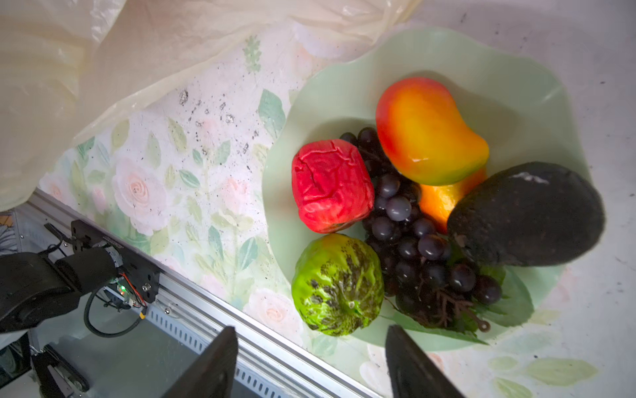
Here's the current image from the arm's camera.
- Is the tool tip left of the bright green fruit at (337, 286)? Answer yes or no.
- yes
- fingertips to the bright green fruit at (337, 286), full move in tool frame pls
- right by 0.7 inches, down by 0.8 inches, forward by 2.0 inches
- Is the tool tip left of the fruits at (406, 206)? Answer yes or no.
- yes
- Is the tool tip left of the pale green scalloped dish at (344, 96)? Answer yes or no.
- yes
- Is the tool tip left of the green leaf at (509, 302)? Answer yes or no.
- yes
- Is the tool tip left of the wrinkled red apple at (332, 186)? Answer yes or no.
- yes
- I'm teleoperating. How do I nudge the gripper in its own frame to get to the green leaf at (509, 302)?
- right by 5.4 inches, down by 1.3 inches, forward by 1.8 inches
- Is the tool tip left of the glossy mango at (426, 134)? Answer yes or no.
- yes
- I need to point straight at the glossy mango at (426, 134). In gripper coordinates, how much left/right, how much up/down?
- right by 2.8 inches, up by 2.6 inches
